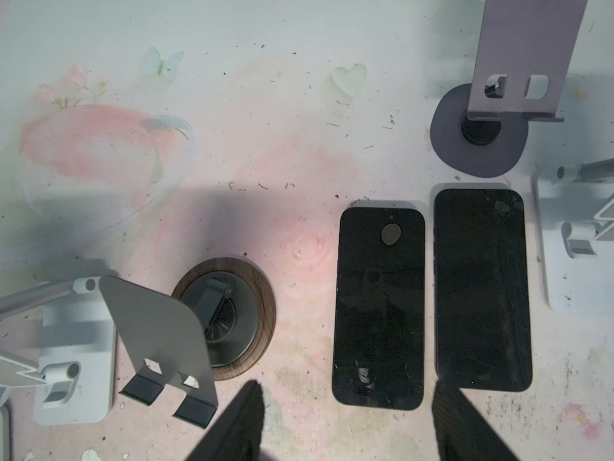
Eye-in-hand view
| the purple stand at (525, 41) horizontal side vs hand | Right. |
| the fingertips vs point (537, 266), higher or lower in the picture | Lower. |
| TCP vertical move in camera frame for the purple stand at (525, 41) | Up. |
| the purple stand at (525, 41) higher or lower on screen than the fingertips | Higher. |
